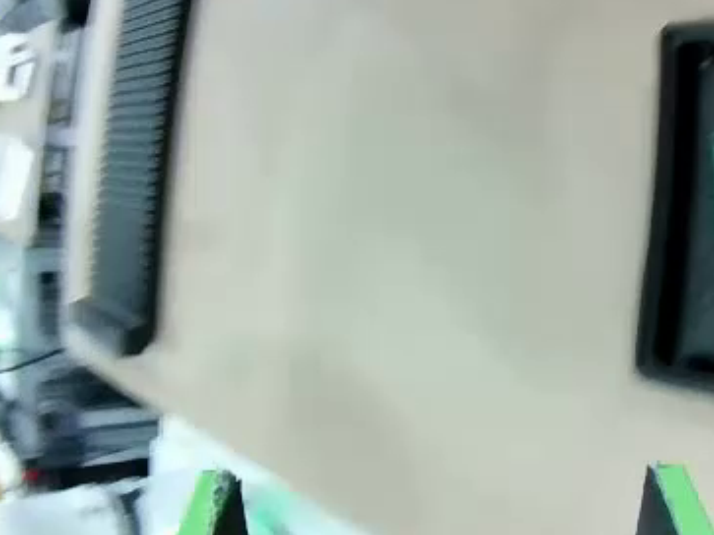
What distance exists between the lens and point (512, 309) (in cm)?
43.3

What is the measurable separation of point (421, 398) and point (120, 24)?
25.86 inches

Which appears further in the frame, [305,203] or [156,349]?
[156,349]

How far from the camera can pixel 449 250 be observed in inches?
18.59

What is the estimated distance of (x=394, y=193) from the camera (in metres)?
0.513

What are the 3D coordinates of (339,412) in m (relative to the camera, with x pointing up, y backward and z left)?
(-0.115, -0.555, 0.015)

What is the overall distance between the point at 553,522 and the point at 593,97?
25.9 centimetres

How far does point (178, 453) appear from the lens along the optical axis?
103.3cm

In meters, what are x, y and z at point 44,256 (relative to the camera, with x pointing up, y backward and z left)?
(0.033, -1.825, 0.864)

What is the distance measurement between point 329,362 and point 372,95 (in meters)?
0.214

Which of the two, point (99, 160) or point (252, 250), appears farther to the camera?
point (99, 160)

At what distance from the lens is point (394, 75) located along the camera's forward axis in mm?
515

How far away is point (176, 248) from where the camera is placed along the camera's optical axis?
0.758 meters

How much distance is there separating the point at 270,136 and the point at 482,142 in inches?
9.54

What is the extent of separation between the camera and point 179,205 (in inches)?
29.67

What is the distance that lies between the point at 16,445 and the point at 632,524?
1872 mm

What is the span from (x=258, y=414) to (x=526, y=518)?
0.972 ft

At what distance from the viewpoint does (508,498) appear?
1.412ft

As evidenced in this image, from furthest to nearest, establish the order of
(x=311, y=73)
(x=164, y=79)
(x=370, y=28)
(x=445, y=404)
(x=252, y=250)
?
(x=164, y=79)
(x=252, y=250)
(x=311, y=73)
(x=370, y=28)
(x=445, y=404)

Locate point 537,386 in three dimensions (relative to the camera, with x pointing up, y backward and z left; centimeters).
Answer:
(-7.3, -41.7, -11.0)

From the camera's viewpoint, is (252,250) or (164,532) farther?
(164,532)

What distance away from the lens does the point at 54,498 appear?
863 millimetres

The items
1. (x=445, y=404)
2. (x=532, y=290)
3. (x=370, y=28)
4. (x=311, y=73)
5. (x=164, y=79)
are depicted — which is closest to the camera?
(x=532, y=290)
